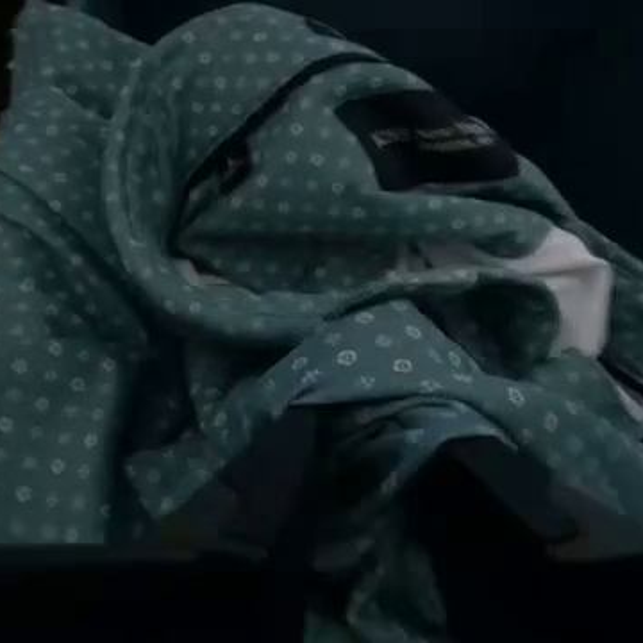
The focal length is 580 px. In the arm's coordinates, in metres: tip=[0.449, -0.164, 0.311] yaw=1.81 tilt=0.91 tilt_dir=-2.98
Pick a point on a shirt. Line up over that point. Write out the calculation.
Shirt: pixel (375, 402)
Going straight down, the gripper lands at: (361, 422)
Offset right in the picture ~ 0.001 m
Offset up in the picture ~ 0.000 m
Picture right, in the arm's axes = (cos(yaw), sin(yaw)) = (cos(1.81), sin(1.81)) = (-0.237, 0.972)
Picture up, in the arm's axes = (-sin(yaw), cos(yaw)) = (-0.972, -0.237)
Move = offset right * picture right + offset up * picture up = 0.001 * (-0.237, 0.972) + 0.000 * (-0.972, -0.237) = (0.000, 0.001) m
Goal = tip + move = (0.449, -0.164) + (0.000, 0.001) = (0.449, -0.163) m
Distance to move = sqrt(0.000**2 + 0.001**2) = 0.001 m
Lined up to begin with (within 0.02 m)? 0.001 < 0.02, so yes
